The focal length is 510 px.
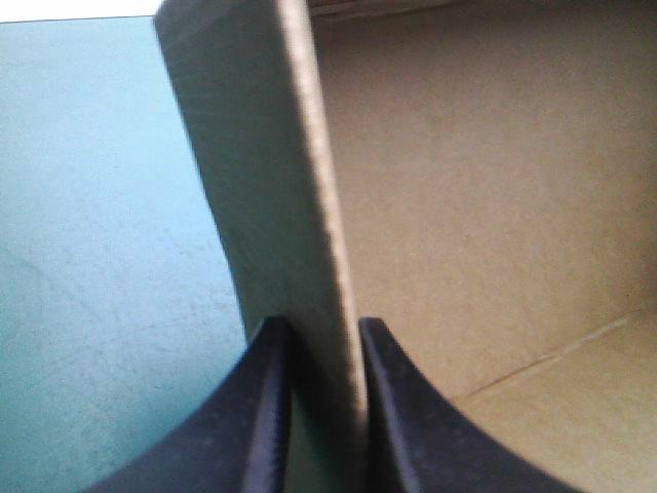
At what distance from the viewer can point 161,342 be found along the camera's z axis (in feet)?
1.257

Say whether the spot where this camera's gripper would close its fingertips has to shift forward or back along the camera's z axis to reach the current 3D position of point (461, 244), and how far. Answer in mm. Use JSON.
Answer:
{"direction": "forward", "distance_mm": 100}

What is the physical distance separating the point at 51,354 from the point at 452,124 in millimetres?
310

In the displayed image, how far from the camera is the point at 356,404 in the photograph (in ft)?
0.323

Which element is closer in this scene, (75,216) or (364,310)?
(364,310)

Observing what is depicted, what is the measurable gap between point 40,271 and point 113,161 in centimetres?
11.7

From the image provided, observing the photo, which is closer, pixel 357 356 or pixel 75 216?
pixel 357 356

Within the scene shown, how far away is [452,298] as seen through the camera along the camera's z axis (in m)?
0.222

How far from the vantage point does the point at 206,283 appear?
1.375 ft

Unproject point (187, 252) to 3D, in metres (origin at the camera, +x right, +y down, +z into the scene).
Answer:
(-0.115, 0.026, 0.428)

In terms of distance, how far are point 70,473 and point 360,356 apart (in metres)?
0.309

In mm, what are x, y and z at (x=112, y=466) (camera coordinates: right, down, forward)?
(-137, 159, 332)

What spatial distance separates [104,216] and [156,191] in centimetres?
4.9

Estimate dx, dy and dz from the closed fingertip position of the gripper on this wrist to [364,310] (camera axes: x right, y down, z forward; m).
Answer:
(0.014, 0.003, 0.078)

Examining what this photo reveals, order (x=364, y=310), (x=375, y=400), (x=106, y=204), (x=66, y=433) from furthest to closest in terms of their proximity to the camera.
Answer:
(x=106, y=204)
(x=66, y=433)
(x=364, y=310)
(x=375, y=400)

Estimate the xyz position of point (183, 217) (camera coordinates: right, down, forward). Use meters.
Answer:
(-0.123, -0.004, 0.444)

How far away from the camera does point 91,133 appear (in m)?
0.457

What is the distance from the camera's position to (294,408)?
13.7 centimetres

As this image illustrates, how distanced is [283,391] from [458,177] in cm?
14.5

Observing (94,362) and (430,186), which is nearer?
(430,186)

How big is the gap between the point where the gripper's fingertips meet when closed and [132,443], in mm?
283

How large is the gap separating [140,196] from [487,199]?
1.037 ft

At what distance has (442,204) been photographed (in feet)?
0.693

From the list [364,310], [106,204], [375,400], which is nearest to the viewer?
[375,400]

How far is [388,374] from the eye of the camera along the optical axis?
0.293 feet

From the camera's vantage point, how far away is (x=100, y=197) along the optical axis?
42.7 cm

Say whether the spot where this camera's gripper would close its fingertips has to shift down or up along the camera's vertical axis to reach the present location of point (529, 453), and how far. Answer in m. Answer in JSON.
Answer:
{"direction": "down", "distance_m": 0.065}
